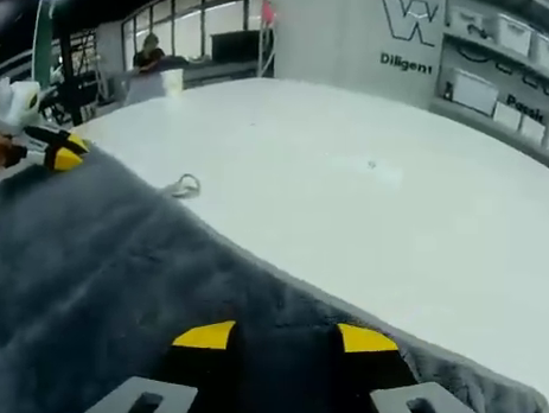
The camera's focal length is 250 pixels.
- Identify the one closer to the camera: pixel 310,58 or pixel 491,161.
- Pixel 491,161.
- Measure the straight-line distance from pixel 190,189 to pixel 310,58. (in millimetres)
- 2585 millimetres.
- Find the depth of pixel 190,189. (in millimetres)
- 226 millimetres.
